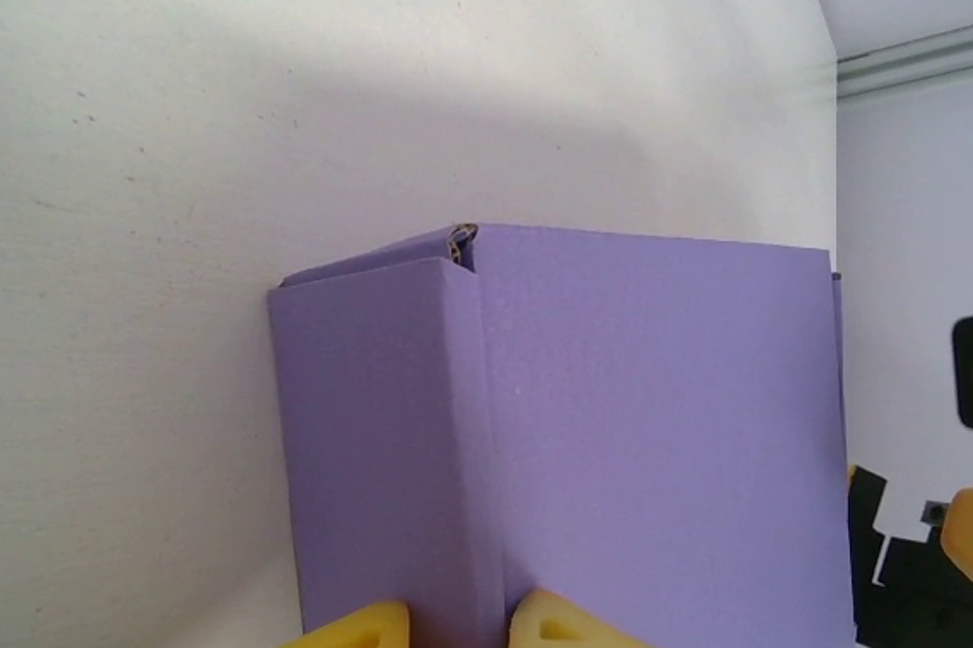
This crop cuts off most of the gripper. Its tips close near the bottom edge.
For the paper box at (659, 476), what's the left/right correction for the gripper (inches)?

Right by 1.3in

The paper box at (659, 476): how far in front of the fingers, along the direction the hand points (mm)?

~26mm

